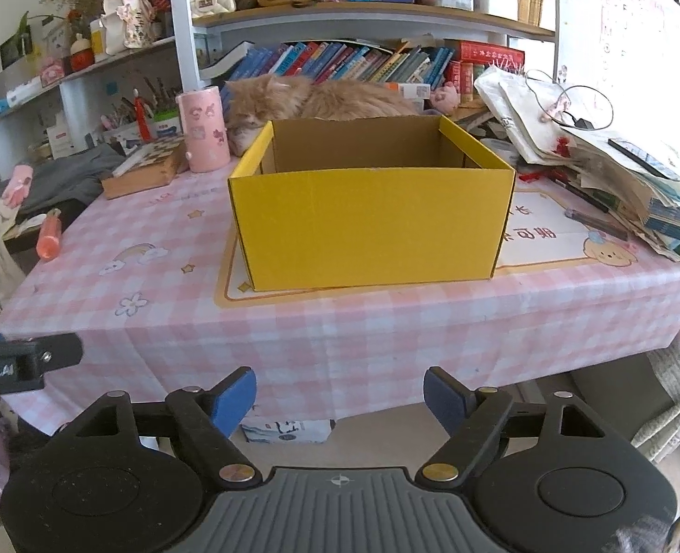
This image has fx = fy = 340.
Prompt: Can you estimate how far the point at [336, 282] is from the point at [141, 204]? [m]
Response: approx. 0.422 metres

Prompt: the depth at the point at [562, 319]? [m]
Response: approx. 0.344 metres

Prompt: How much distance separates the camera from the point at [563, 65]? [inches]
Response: approx. 25.9 inches

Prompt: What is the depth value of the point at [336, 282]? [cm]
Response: approx. 32.3 centimetres

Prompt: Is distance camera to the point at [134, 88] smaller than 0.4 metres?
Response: no

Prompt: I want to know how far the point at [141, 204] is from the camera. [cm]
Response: approx. 52.8 centimetres

